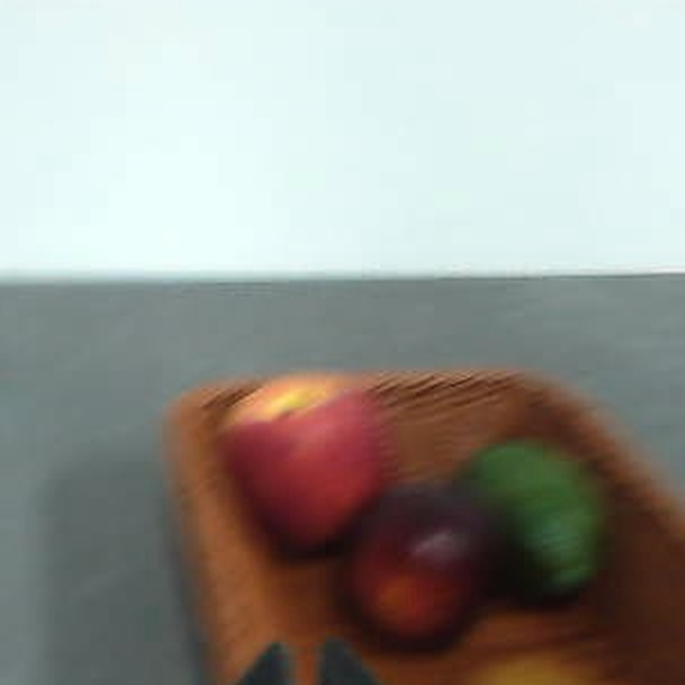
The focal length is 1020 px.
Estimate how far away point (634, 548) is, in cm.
40.8
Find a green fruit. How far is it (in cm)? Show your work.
Position in the image: (543, 493)
Endpoints: (508, 444), (588, 580)
Size in the image = √((588 − 508)² + (580 − 444)²) = 158 px
Real size ≈ 6.7 cm
Distance = focal length × real size ÷ size in the image = 1020 × 6.7 ÷ 158 = 43.3 cm
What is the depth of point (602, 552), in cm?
41.3
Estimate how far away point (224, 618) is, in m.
0.331
